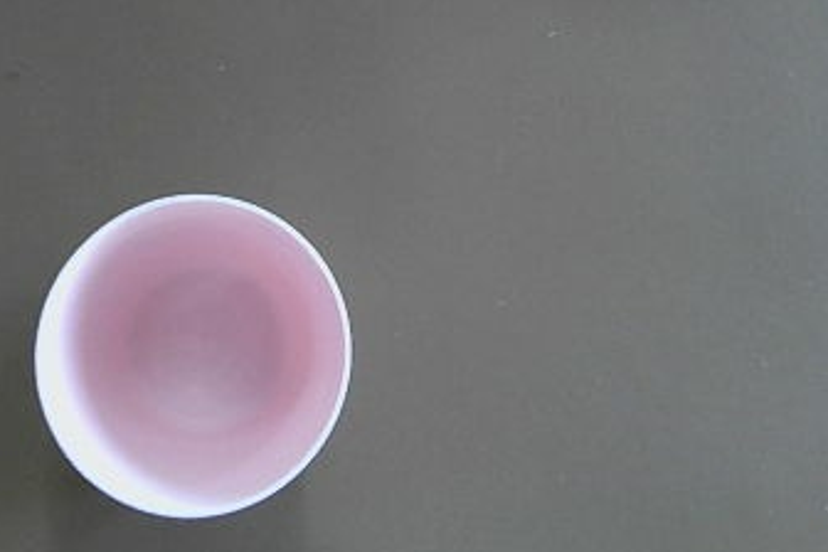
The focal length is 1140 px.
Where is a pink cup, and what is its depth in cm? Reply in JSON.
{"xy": [193, 326], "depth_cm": 35.7}
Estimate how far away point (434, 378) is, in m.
0.360
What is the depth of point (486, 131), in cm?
37.4
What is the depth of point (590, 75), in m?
0.378
